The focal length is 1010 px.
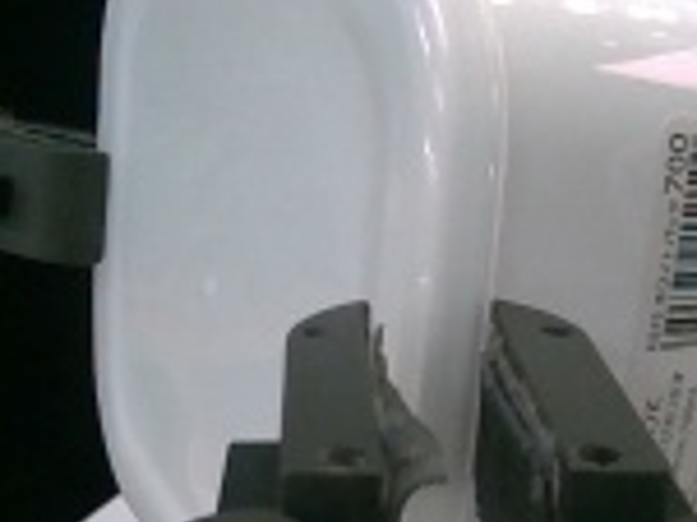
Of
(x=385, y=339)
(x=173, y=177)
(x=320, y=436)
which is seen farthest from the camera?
(x=173, y=177)

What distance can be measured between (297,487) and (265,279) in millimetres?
92

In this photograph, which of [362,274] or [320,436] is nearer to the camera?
[320,436]

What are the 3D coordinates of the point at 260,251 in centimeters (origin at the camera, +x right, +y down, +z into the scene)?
(-1.4, -0.1, 16.6)

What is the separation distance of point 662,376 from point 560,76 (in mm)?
55

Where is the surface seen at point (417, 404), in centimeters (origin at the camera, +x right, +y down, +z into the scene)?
(0.8, 1.6, 10.9)

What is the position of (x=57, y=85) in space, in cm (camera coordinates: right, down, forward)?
(-33.8, -20.3, 118.2)

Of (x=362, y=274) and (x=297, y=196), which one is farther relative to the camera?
(x=297, y=196)

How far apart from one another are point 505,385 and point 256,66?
0.288 feet

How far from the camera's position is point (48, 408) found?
4.160ft

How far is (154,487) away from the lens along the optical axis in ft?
0.659

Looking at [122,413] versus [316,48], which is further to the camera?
[122,413]

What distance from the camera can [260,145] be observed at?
16.4 cm

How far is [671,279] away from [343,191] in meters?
0.053

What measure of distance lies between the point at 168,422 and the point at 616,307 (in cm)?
9.5

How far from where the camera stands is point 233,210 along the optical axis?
0.567ft

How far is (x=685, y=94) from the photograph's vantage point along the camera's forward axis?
144mm

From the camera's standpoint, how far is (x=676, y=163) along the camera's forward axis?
144mm

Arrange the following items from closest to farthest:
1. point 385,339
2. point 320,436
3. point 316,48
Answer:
point 320,436, point 385,339, point 316,48

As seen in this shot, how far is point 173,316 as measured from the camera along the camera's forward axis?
7.61 inches

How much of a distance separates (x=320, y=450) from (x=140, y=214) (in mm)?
130

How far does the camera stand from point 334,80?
0.448 feet

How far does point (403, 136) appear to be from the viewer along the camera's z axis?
0.114 meters
